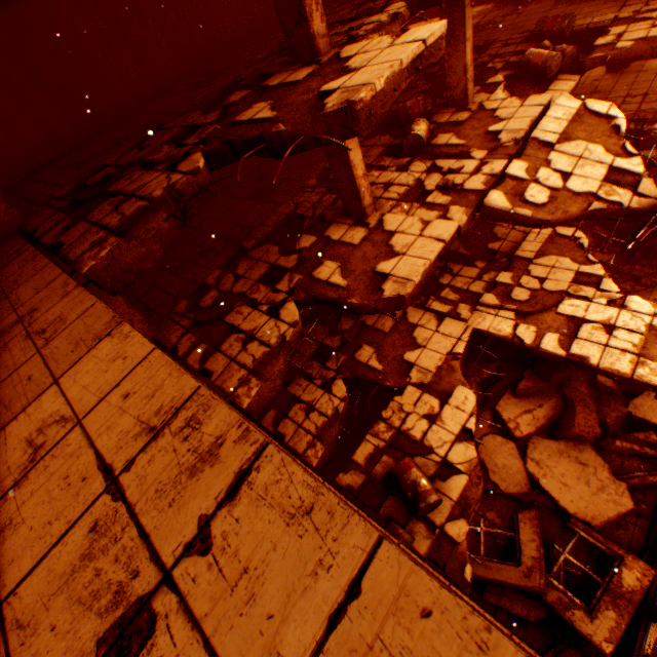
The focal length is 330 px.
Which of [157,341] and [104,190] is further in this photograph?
[157,341]

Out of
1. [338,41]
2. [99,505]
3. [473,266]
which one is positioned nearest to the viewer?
[99,505]

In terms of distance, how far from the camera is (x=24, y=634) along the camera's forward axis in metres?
1.20

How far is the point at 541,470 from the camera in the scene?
8.05m

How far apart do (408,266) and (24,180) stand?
10.0 metres

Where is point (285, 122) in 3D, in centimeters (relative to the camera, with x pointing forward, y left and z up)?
(402, 52, 252)

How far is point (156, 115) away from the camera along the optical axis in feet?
25.0

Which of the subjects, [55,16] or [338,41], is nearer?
[338,41]

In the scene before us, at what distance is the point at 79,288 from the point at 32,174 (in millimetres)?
8808

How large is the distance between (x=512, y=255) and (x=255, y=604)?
428 inches

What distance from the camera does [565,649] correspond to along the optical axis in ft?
21.1

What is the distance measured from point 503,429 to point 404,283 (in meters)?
5.48

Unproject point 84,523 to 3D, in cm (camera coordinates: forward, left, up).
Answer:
(141, 105, -84)

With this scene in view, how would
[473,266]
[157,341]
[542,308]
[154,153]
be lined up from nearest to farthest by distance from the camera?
1. [154,153]
2. [157,341]
3. [542,308]
4. [473,266]

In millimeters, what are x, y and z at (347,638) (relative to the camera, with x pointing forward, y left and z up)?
(895, -52, -843)

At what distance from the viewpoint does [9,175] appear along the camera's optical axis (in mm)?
8430

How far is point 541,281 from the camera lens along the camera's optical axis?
8.77 m

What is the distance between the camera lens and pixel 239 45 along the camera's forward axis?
1069 cm

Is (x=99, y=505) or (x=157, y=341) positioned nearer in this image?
(x=99, y=505)

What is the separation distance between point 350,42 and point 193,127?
2900 millimetres

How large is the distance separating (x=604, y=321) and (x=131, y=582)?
9263mm

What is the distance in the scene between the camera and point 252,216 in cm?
956

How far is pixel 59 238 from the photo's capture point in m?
4.27
